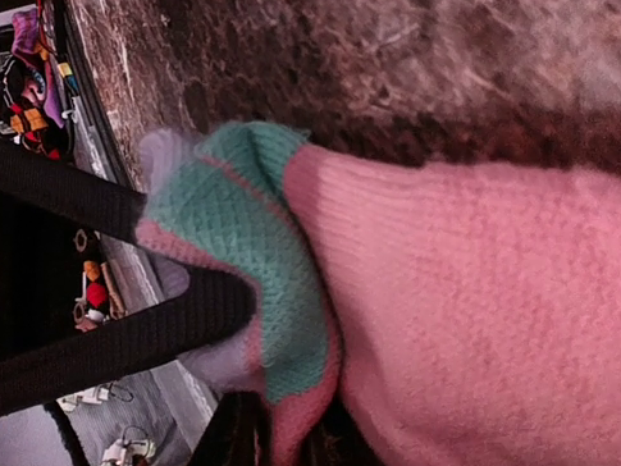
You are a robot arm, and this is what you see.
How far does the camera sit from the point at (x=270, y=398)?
Approximately 79 millimeters
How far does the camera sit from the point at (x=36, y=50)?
Approximately 475 millimeters
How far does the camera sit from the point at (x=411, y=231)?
Approximately 57 millimeters
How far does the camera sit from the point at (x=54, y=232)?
Approximately 97 millimeters
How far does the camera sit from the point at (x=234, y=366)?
Approximately 78 millimeters
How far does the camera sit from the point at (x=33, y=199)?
Approximately 74 millimeters
